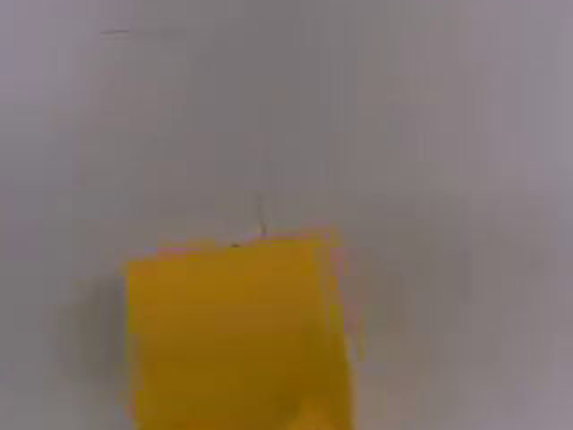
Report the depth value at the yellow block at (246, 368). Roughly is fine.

9 cm

